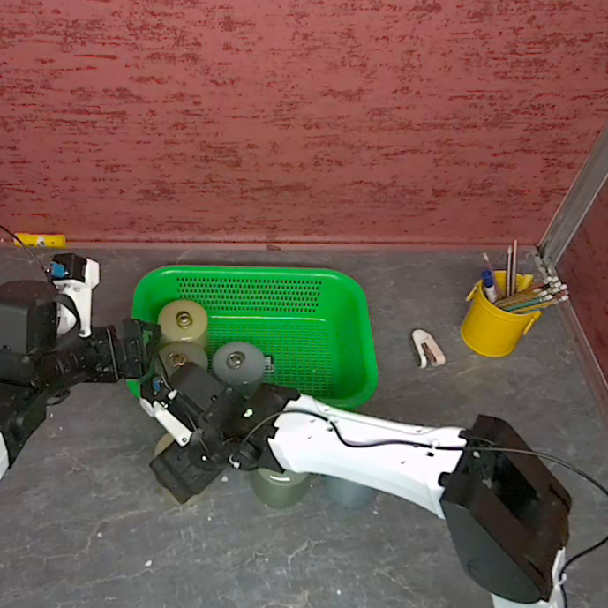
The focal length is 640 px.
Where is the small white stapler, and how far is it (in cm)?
(422, 340), 107.2 cm
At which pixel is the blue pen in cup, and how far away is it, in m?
(488, 280), 1.032 m
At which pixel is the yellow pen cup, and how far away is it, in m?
(497, 326), 1.031 m
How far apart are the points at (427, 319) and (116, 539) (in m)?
0.650
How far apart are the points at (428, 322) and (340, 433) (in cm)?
62.0
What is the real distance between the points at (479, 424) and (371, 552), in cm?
42.2
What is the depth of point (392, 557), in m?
0.870
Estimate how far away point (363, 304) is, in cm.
103.6
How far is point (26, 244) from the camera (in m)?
1.237
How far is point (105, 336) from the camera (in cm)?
70.1
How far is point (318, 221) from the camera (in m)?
1.229
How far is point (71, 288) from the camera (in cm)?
71.4
